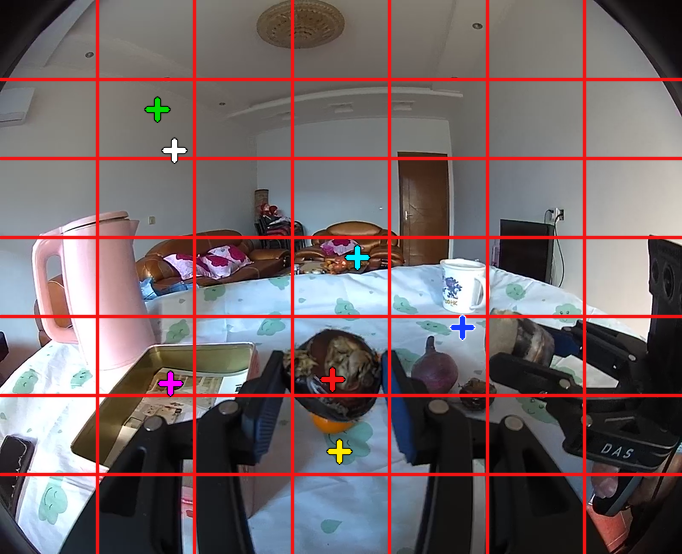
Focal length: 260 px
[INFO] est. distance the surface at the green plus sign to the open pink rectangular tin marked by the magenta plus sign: 344 cm
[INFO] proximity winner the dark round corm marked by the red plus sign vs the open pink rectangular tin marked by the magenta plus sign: the dark round corm
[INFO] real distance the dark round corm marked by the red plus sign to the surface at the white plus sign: 359 cm
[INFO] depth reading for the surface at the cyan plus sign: 345 cm
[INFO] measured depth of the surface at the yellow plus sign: 19 cm
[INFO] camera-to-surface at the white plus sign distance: 247 cm
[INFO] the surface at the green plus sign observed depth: 199 cm
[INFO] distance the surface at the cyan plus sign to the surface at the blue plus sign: 308 cm
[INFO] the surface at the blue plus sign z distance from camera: 41 cm
